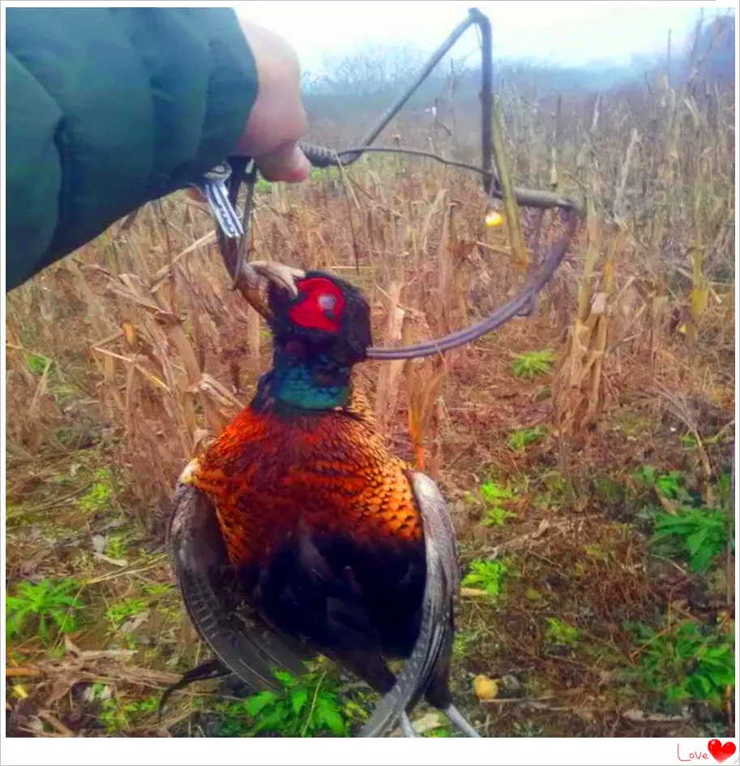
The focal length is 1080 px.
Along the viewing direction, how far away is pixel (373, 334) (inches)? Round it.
30 inches

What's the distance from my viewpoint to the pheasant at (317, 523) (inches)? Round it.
30 inches

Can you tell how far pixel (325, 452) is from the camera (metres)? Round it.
0.76 metres

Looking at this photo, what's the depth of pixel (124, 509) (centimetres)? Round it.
80 centimetres

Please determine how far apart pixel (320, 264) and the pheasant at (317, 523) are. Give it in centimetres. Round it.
18 centimetres

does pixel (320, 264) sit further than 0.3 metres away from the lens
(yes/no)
Yes

